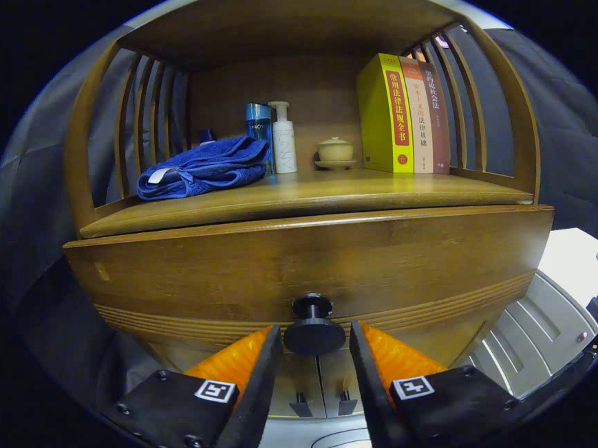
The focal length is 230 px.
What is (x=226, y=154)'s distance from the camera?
12.56 inches

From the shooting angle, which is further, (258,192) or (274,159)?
(274,159)

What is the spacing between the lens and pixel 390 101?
32.8 cm

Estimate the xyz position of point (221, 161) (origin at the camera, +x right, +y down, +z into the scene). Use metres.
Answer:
(-0.111, -0.102, 0.297)

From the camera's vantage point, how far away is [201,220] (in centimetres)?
18.8

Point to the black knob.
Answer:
(314,330)

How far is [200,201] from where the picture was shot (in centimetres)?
23.2

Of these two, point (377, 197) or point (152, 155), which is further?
point (152, 155)

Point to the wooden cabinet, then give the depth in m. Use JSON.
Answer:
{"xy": [158, 107], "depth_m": 0.360}

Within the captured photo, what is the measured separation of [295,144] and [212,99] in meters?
0.283

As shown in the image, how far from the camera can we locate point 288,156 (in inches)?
19.98

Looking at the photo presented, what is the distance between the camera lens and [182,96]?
450 millimetres

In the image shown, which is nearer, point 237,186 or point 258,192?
point 258,192

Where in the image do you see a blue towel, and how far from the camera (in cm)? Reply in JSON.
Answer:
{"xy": [206, 167], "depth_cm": 28.2}

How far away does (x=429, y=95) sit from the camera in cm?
31.5

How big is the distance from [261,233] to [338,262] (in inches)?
2.30

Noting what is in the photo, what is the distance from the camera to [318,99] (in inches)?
19.65

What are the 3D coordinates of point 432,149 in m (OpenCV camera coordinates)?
(0.248, -0.169, 0.353)

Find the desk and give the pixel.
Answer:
(351, 193)

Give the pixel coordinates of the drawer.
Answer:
[310, 272]

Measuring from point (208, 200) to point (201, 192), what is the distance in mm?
72

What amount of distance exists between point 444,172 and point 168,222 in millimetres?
457
